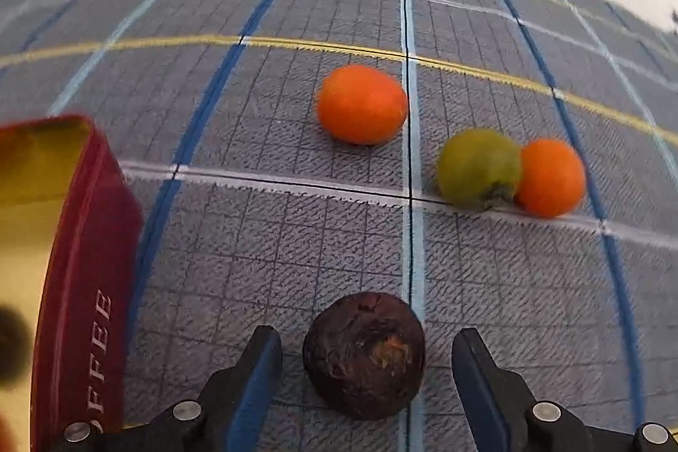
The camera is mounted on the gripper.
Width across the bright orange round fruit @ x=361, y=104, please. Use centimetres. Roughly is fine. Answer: 4 centimetres
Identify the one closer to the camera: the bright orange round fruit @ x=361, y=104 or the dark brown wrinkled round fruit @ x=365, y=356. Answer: the dark brown wrinkled round fruit
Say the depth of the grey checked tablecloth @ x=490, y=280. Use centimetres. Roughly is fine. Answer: 15 centimetres
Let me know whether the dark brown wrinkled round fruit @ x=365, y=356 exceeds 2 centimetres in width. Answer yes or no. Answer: yes
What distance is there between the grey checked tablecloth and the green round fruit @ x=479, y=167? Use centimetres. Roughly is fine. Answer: 5 centimetres
